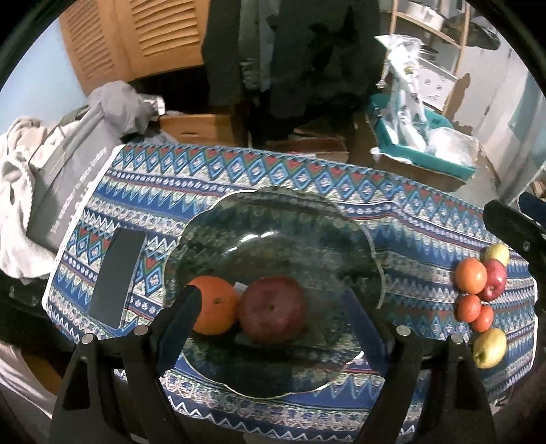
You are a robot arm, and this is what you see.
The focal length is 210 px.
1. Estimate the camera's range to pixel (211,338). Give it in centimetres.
roughly 21.8 cm
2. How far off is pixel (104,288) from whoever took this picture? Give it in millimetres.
roughly 234 mm
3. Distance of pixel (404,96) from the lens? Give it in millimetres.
roughly 371 mm
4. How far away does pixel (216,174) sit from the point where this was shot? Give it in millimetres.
roughly 331 mm
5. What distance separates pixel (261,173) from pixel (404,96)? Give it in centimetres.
roughly 43.5 cm
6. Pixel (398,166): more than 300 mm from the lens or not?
yes
